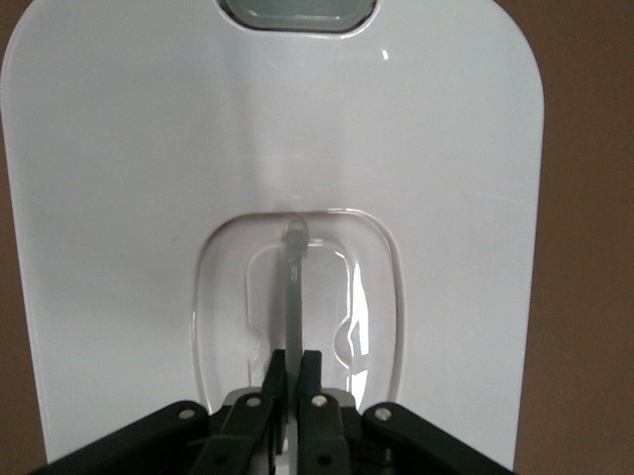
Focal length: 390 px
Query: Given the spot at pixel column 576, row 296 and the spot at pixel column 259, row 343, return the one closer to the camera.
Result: The spot at pixel column 259, row 343.
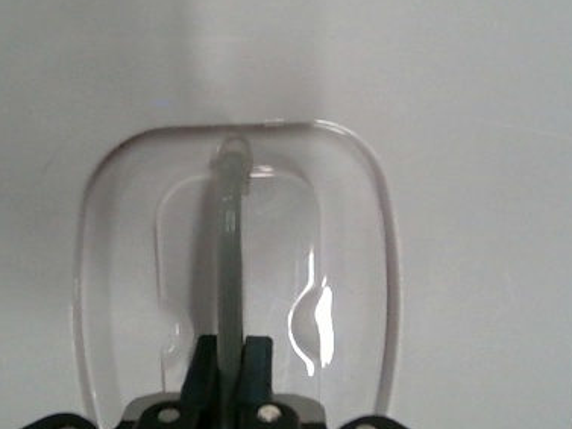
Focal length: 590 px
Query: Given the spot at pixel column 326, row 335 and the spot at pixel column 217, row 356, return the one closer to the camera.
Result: The spot at pixel column 217, row 356.
